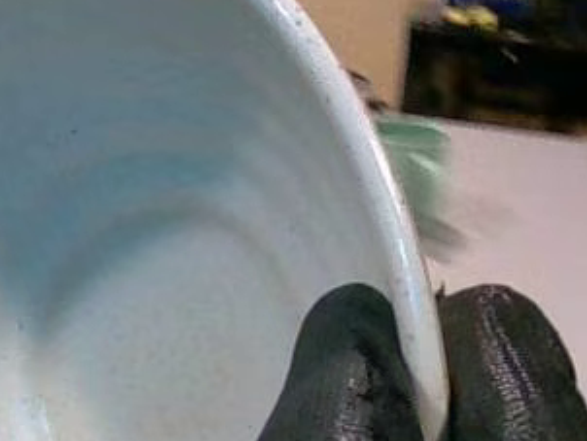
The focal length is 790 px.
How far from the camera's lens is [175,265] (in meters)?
0.137

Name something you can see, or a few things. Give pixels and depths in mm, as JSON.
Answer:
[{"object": "bowl", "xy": [28, 290], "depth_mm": 153}]

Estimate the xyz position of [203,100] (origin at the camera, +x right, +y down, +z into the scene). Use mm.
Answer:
(-13, -18, 120)

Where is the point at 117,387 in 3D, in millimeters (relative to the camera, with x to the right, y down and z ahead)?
(-32, 30, 144)

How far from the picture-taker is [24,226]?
151mm

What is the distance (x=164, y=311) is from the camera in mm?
138

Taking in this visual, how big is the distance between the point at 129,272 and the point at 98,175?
0.059 feet

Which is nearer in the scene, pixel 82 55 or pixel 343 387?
pixel 343 387

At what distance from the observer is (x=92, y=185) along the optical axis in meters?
0.144

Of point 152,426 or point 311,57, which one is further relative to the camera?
point 152,426

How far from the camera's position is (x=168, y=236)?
0.137 metres

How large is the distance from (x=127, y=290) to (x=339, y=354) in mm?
79

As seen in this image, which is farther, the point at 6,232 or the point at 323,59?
the point at 6,232

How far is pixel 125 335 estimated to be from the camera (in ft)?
0.470

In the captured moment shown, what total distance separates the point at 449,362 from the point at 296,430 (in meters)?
0.017

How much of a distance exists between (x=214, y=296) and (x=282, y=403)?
0.206 feet

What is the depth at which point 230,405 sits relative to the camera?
129mm

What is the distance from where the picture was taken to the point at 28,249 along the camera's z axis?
0.497 ft
